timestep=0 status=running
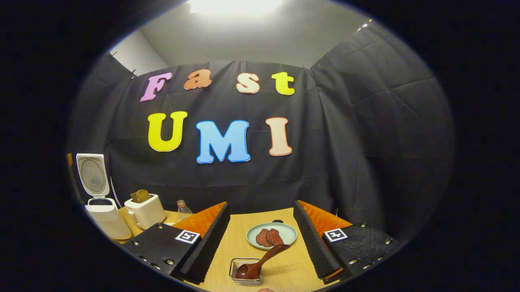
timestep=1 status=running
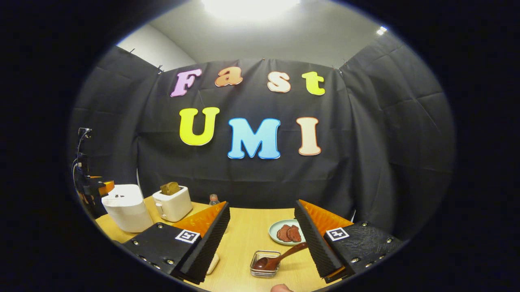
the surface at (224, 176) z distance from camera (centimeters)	87.1
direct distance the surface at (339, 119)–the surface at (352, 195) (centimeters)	65.6
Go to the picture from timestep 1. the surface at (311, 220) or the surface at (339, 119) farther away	surface at (339, 119)
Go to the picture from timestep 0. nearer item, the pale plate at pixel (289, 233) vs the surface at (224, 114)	pale plate at pixel (289, 233)
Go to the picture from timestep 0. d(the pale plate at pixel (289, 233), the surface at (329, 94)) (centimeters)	111.8
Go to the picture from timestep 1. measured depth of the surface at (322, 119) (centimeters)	86.9
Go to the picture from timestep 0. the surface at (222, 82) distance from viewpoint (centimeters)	86.9
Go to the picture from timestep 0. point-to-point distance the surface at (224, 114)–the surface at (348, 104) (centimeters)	89.5
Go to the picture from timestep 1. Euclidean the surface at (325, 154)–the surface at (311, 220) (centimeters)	86.3
